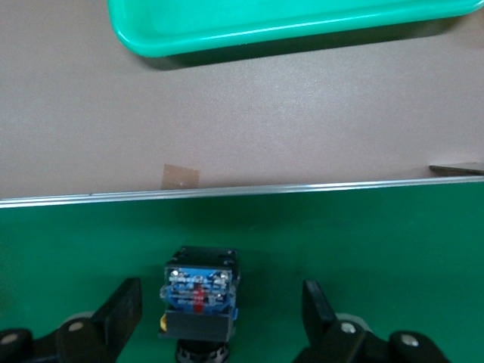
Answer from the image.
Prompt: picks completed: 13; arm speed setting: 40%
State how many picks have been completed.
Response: 13 picks have been completed.

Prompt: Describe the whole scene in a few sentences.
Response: The lower part of the view is a green surface bordered by a thin metallic strip, and beyond it is a beige surface with a small brown patch near the edge. A small black and blue device sits between two black gripper fingers at the bottom. Part of a bright green plastic object is visible at the top.

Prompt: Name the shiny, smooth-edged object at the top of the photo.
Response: A green plastic tray or container

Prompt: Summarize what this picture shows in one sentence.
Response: A black gripper is positioned around a small device with a blue, transparent-looking section on a green surface, with a shiny green tray-like object on a beige surface beyond it.

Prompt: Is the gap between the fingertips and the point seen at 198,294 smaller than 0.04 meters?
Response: yep

